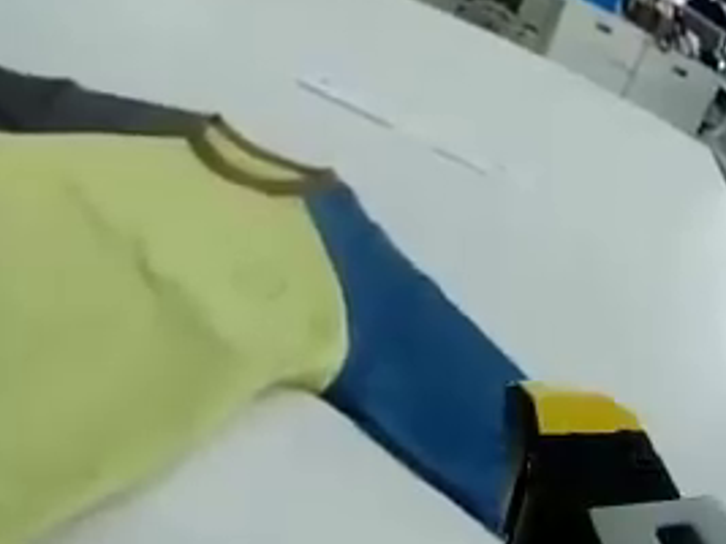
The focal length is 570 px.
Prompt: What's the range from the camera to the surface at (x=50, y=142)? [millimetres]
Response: 404 mm

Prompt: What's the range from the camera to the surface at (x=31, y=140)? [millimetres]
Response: 399 mm

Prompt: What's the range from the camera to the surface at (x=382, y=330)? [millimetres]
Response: 394 mm

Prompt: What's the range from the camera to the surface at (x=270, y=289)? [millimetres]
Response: 383 mm

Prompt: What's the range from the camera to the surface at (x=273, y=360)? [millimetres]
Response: 337 mm

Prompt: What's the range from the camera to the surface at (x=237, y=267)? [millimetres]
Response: 386 mm

